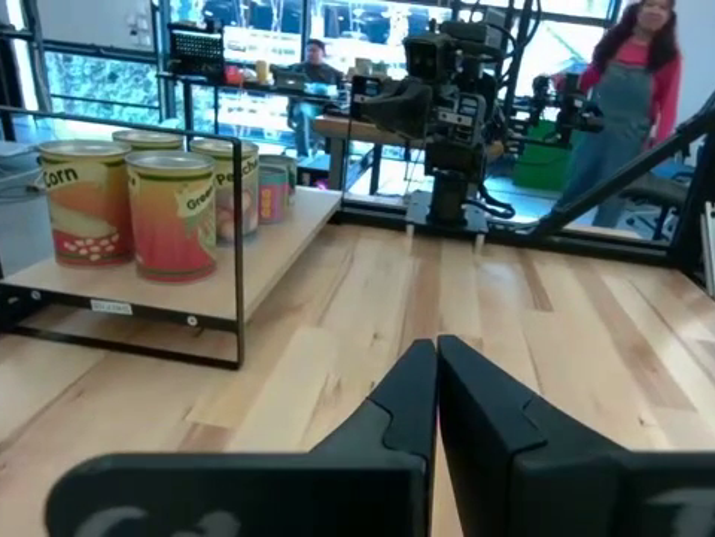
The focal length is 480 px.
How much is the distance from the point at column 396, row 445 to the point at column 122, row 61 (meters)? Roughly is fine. roughly 4.7 metres
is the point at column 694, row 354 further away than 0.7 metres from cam no
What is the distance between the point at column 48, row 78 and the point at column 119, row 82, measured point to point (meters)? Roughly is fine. Estimated: 0.6 metres.
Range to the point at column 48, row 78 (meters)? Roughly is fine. The depth is 4.1 metres.
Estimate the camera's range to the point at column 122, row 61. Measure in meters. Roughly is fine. 4.0 metres from the camera.
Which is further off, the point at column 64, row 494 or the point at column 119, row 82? The point at column 119, row 82 is further.
